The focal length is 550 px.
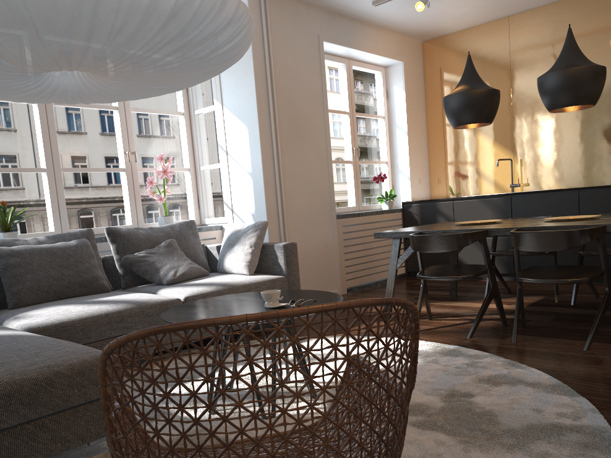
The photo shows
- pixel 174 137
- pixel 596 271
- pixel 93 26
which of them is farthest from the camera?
pixel 174 137

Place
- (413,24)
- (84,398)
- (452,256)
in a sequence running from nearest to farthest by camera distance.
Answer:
(84,398)
(452,256)
(413,24)

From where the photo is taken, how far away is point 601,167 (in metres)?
5.59

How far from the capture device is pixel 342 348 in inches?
133

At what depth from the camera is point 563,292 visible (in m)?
4.71

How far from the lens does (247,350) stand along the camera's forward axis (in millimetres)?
2355

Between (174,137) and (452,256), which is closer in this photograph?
(452,256)

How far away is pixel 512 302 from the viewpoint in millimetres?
4455

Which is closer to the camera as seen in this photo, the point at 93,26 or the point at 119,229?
the point at 93,26

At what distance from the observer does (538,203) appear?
5340 mm

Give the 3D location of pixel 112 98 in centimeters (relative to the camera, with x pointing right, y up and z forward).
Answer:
(-84, 57, 244)

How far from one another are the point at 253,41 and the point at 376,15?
1617 millimetres

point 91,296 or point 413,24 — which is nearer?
point 91,296

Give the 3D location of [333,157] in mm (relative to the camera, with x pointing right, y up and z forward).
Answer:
(2585, 6554, 50985)

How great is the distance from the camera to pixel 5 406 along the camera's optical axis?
5.74 ft

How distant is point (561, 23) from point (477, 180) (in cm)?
178

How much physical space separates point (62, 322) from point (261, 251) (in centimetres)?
174

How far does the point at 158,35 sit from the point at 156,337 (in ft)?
3.92

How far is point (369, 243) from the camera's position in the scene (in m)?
5.91

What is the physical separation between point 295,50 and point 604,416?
4.07 m

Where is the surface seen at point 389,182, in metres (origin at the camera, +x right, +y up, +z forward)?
(1.01, 0.55, 6.65)

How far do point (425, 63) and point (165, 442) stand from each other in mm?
6529

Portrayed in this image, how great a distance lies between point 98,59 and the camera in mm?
1873
